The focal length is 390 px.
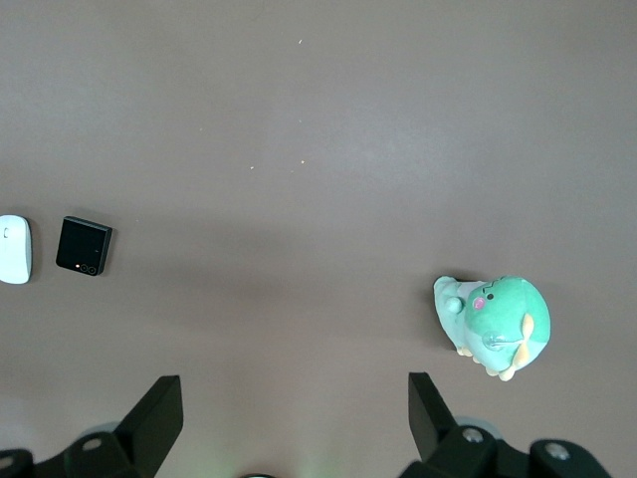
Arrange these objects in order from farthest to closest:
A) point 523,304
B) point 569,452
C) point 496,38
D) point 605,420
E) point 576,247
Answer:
point 605,420
point 576,247
point 496,38
point 523,304
point 569,452

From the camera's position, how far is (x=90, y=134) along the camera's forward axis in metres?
0.605

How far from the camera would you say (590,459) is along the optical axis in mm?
92

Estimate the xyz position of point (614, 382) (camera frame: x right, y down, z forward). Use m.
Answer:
(0.514, 0.249, 0.667)

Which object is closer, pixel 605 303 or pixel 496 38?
pixel 496 38

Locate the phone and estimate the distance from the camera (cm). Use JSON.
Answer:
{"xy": [85, 246], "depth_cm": 61.5}

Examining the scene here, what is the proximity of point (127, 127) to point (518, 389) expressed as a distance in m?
0.787

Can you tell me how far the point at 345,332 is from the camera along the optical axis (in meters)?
0.653

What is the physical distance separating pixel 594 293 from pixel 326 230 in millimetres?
465

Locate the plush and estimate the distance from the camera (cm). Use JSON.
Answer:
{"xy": [495, 326], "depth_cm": 47.5}

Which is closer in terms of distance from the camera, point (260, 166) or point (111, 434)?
point (111, 434)

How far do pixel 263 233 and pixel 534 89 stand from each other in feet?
1.587

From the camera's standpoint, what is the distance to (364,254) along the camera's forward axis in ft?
2.076

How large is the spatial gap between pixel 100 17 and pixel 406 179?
1.744 feet

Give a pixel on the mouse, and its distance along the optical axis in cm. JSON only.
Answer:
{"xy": [15, 250], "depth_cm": 60.7}

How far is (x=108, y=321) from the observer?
2.135ft

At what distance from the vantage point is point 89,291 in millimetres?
643

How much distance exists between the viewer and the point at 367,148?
1.995 feet

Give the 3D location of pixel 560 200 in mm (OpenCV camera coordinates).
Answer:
(390, -65, 621)

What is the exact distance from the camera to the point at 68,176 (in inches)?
24.21
